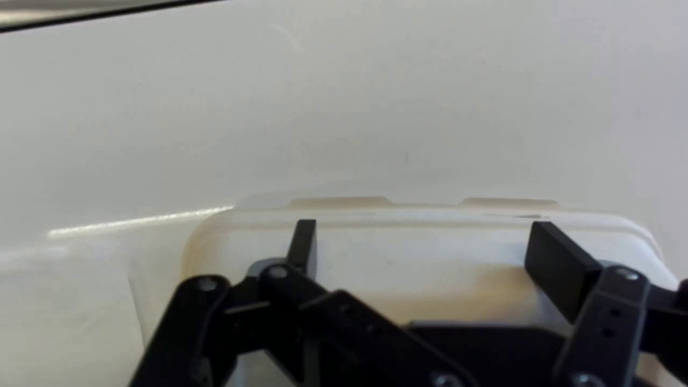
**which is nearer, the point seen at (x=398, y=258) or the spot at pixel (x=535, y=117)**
the point seen at (x=398, y=258)

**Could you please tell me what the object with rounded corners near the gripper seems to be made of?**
It seems to be made of plastic.

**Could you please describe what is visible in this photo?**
A black two-fingered gripper reaches in from the bottom, above a white, rounded-corner object that looks like a plastic container or lid. It sits on a smooth, shiny white surface with a bright streak of reflected light on the left. A dark edge crosses the top left corner.

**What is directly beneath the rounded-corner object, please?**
A smooth white surface.

